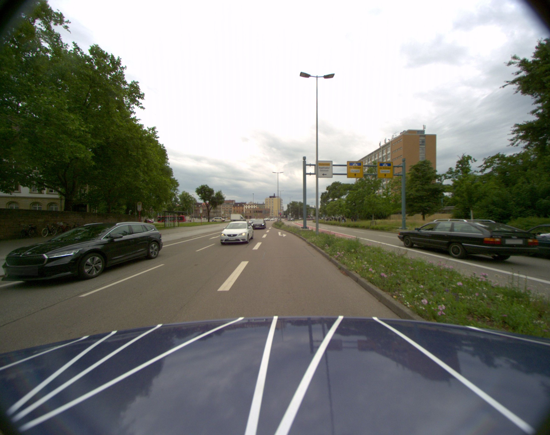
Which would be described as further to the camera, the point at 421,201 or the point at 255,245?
the point at 421,201

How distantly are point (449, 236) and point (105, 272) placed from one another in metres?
12.2

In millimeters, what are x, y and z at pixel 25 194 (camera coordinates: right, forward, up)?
(-49227, 37897, 4866)

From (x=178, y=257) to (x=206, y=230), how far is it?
20718 mm

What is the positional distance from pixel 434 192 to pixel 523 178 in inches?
448

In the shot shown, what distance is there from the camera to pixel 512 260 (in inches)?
213

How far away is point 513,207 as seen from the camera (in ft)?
61.0

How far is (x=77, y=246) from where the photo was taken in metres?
5.65

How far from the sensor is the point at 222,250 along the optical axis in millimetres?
10601

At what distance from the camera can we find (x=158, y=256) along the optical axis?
8.61m

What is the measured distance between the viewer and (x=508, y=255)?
5.49 meters

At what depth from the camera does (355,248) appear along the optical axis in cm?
745

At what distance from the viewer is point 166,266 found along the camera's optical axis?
7465mm

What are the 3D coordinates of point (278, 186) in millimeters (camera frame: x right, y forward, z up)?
(643, 45914, 7947)

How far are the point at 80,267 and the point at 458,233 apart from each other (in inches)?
487

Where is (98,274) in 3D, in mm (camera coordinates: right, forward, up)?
(-5245, 5720, -1634)

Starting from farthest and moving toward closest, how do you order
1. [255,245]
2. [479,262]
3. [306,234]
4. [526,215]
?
1. [526,215]
2. [306,234]
3. [255,245]
4. [479,262]

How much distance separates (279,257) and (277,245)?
3.87 meters

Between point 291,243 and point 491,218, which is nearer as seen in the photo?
point 291,243

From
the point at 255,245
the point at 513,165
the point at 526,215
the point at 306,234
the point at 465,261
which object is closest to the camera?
the point at 465,261

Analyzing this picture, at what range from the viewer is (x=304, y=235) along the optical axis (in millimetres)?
14881

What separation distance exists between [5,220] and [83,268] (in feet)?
51.5
